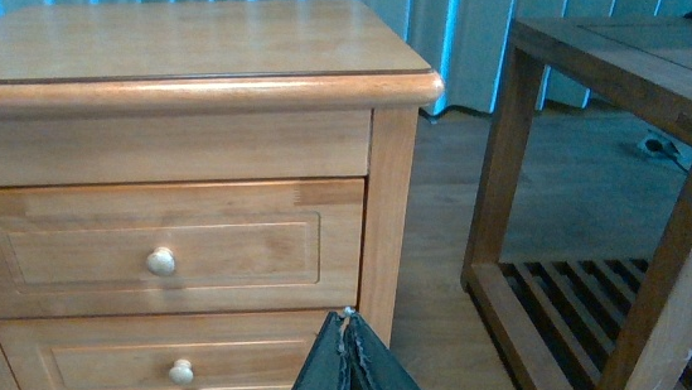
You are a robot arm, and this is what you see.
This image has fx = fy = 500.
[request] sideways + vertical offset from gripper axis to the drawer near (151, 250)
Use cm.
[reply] 13.8 cm to the left; 19.4 cm down
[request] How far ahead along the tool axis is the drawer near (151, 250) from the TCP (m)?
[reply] 0.308 m
